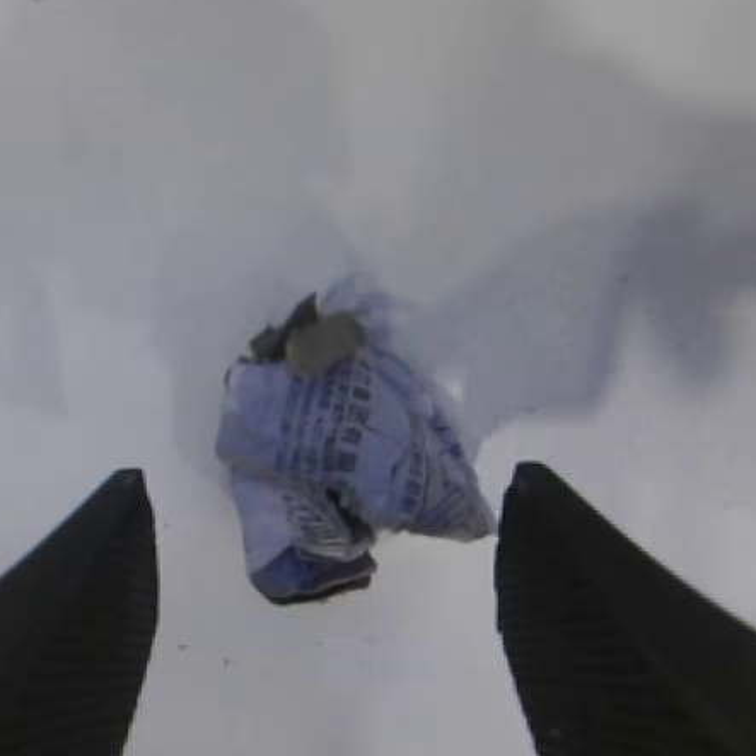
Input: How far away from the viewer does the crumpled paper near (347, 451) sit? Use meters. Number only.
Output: 0.122
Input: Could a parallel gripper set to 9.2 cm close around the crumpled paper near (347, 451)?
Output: Yes.
